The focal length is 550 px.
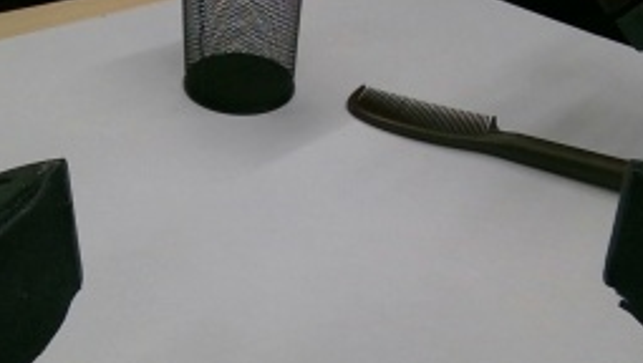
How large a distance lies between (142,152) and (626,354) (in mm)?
286

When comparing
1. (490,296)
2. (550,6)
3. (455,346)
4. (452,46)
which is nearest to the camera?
(455,346)

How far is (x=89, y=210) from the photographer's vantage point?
0.966ft

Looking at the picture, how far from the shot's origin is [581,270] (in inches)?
11.92

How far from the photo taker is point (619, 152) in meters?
0.40

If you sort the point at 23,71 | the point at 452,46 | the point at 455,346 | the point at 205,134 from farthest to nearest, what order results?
the point at 452,46 → the point at 23,71 → the point at 205,134 → the point at 455,346

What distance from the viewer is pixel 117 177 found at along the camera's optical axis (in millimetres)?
318

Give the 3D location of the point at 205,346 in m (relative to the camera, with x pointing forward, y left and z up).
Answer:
(0.238, 0.051, -0.072)

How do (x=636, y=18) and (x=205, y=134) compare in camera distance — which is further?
(x=205, y=134)

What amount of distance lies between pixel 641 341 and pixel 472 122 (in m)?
0.18

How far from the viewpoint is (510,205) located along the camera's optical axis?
0.34 meters

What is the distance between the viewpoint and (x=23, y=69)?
0.40 meters

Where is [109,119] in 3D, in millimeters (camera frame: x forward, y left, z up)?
(362, 142, 41)

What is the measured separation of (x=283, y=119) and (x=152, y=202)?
0.393ft

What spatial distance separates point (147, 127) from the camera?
14.18 inches

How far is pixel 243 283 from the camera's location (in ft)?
0.88

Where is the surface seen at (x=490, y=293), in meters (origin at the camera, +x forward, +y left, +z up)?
(0.283, -0.086, -0.057)

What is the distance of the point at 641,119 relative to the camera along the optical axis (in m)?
0.45

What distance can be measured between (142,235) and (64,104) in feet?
0.47

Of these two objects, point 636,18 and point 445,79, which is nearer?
point 636,18

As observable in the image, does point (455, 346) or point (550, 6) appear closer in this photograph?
point (455, 346)

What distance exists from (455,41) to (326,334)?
36.7 centimetres

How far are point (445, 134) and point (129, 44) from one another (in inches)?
10.51
